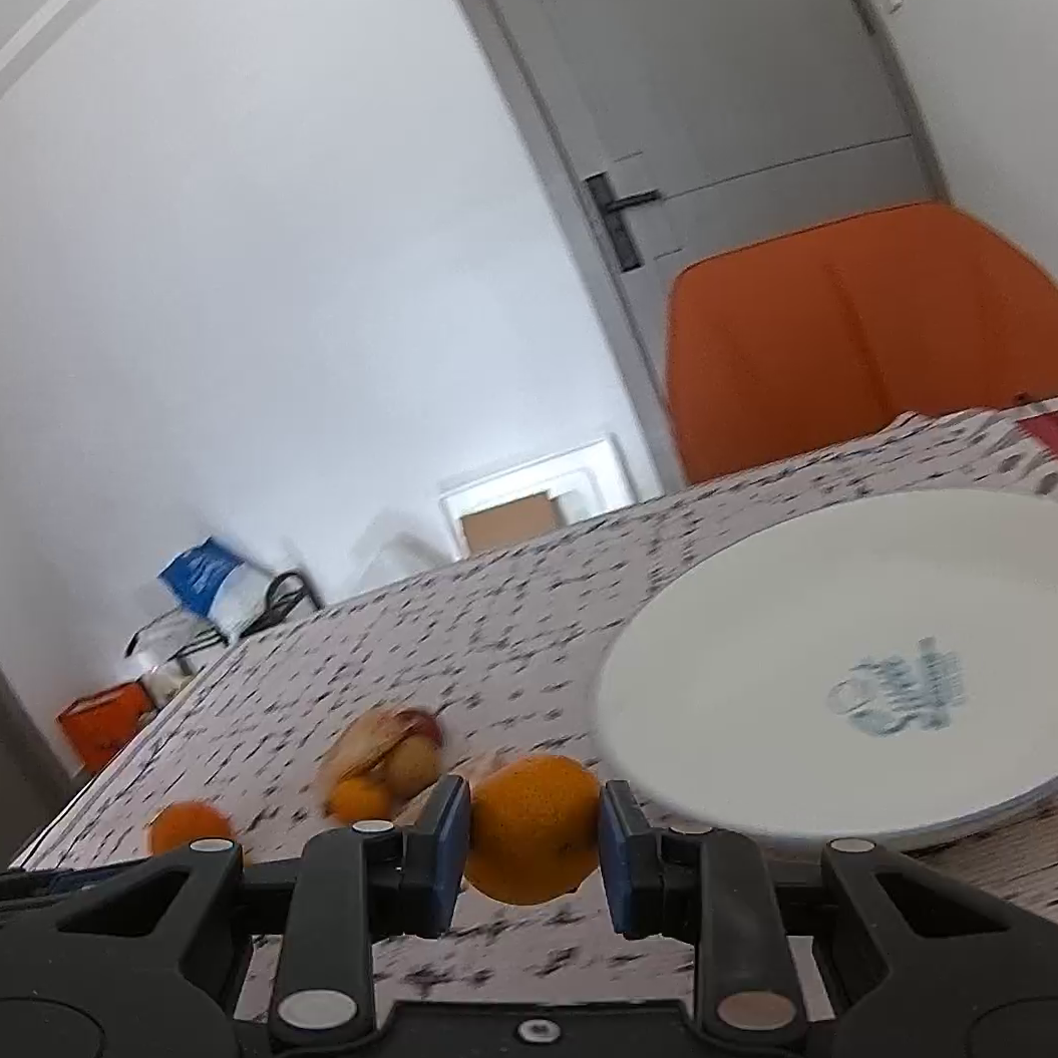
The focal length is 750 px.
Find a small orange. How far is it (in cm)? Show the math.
Location: (531, 851)
Edges: (531, 904), (533, 755)
Span in pixels = sqrt((533 - 531)^2 + (904 - 755)^2) = 149 px
Actual span ≈ 2.7 cm
Depth = focal length * actual span / span in pixels = 750 * 2.7 / 149 = 13.6 cm
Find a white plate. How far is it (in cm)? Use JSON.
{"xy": [894, 670], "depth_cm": 25.8}
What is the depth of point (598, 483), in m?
1.768
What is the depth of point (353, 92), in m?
1.431
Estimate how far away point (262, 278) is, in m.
1.683
